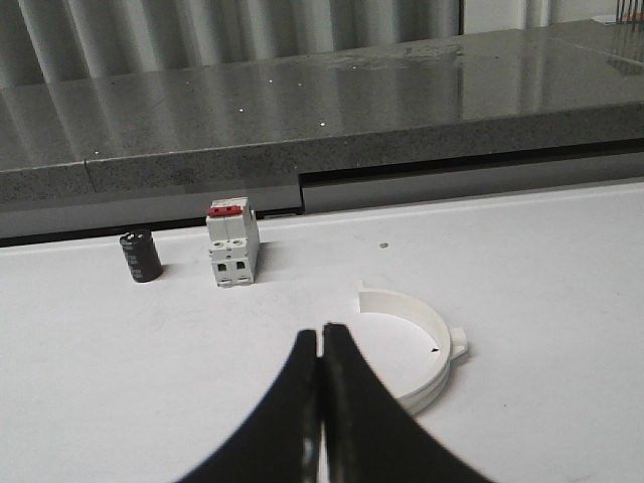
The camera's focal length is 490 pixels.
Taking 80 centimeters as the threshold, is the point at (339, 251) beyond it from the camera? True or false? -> False
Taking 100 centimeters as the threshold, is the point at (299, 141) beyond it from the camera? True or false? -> False
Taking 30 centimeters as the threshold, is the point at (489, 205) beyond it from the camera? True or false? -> True
